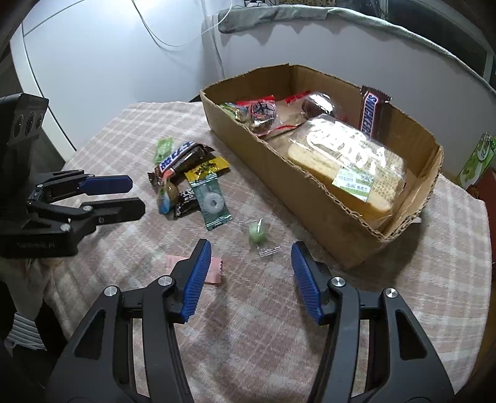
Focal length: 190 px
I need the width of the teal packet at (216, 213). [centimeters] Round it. 2 cm or so.
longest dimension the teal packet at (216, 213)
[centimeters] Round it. 5 cm, roughly.
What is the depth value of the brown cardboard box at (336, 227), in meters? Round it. Approximately 0.11 m.
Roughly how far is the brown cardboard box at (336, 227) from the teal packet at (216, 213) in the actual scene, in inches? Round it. About 4 in.
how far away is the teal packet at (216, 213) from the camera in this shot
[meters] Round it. Approximately 0.17 m.
